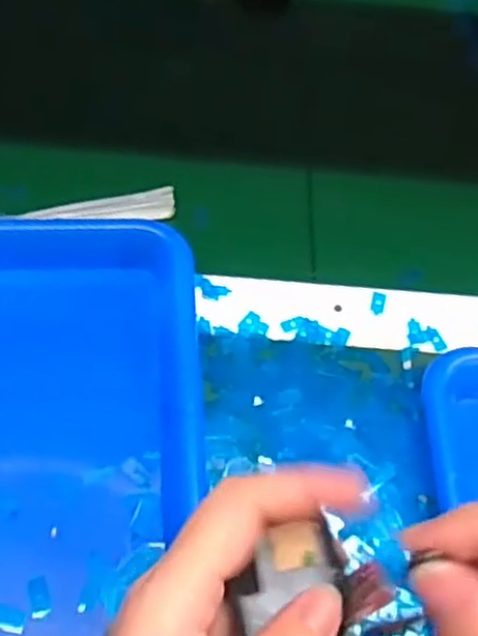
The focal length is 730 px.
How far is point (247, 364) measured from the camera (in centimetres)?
40.0

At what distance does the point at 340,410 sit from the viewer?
0.389 metres

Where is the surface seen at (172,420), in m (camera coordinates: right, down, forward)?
(-0.032, 0.049, 0.360)

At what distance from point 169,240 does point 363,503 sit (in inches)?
7.96

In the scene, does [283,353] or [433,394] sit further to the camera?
[283,353]

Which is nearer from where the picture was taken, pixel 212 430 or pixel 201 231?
pixel 212 430

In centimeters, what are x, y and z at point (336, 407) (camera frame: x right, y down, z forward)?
(5.1, 4.7, 39.0)

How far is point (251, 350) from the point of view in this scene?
404 millimetres

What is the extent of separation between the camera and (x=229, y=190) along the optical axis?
47.4cm

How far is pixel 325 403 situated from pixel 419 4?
0.507 meters

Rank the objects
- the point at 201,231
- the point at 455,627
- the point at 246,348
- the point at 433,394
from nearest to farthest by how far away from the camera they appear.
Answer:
the point at 455,627 → the point at 433,394 → the point at 246,348 → the point at 201,231

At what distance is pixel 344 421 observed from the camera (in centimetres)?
38.5

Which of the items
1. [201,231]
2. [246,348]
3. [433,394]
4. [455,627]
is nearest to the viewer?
[455,627]

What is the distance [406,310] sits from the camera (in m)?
0.426

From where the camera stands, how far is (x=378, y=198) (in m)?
0.482

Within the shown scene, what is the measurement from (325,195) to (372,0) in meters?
0.339

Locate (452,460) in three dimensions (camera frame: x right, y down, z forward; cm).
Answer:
(10.1, 6.7, 35.2)

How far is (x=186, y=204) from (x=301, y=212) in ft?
0.242

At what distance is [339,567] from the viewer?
0.252m

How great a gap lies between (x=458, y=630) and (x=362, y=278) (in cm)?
25.0

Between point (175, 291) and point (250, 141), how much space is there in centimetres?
40.7

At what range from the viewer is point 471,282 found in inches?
17.68

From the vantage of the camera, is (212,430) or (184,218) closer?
(212,430)
